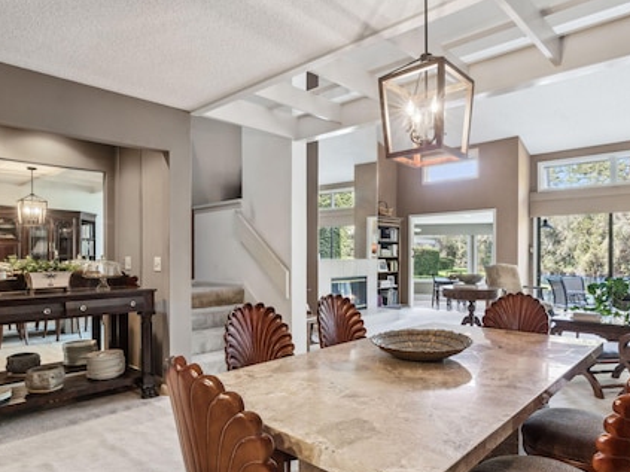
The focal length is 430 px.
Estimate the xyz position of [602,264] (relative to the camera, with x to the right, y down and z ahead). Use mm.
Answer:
(5520, 548, 7942)

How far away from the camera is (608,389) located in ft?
12.4

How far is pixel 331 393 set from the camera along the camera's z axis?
144 cm

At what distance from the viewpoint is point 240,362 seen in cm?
221

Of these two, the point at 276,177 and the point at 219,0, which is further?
the point at 276,177

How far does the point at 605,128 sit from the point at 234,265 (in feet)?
22.1

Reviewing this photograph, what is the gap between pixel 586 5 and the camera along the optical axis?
2773mm

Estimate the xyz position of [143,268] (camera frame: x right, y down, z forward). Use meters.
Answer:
(-1.60, 0.32, 4.14)

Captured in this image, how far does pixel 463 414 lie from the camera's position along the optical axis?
3.99 feet

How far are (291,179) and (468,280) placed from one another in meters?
5.42

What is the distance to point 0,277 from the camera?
3.46 m

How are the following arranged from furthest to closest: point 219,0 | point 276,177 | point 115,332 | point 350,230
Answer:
point 350,230 > point 276,177 > point 115,332 > point 219,0

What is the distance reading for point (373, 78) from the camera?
12.3 ft

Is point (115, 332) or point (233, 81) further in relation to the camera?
point (115, 332)

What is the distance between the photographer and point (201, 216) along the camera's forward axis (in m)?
6.28

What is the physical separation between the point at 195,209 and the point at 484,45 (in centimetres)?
443

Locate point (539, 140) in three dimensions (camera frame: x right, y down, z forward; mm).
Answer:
(4421, -1855, 8333)

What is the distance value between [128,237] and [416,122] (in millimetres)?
3428

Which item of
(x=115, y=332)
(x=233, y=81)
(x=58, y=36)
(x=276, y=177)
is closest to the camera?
(x=58, y=36)

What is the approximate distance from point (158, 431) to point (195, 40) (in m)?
2.55

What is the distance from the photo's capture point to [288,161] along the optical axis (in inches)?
190

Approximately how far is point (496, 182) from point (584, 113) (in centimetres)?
202

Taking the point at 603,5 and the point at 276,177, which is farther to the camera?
the point at 276,177
